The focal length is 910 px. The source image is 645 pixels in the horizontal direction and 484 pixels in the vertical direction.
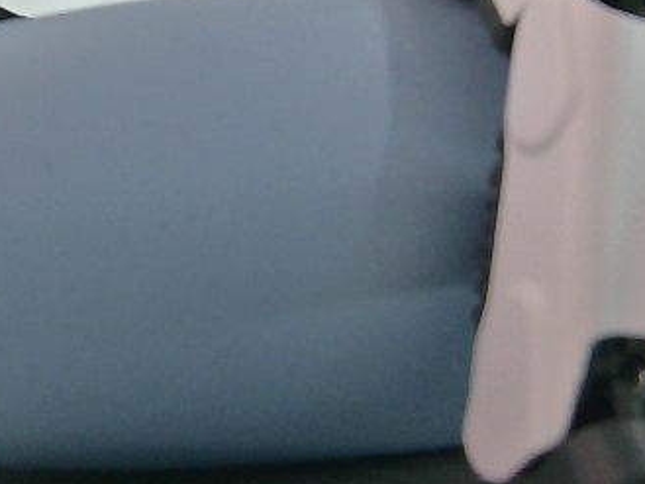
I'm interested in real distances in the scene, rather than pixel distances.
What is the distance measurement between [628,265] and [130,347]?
4.49 inches

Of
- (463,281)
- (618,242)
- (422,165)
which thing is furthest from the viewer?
(422,165)

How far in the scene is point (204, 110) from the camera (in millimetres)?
189

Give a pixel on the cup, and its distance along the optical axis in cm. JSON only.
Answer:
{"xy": [187, 226], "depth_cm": 18.8}

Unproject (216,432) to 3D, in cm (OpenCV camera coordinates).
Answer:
(-2.1, 3.7, 17.7)

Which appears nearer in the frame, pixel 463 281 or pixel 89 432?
pixel 463 281

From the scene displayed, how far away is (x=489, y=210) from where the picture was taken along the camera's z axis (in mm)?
157

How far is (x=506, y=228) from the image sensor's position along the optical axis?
0.121 metres

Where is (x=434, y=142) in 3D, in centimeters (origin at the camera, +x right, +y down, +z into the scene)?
(2.2, -2.0, 18.2)

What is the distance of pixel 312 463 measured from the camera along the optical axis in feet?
0.495

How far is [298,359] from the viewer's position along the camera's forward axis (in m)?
0.197

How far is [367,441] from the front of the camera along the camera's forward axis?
151mm

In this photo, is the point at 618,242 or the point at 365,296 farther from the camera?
the point at 365,296

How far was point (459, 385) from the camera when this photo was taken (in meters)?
0.154

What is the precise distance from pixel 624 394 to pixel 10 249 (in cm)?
12.7

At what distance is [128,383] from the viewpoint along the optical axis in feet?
0.634

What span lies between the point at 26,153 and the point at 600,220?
12.3 cm

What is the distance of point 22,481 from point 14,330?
3.2 centimetres
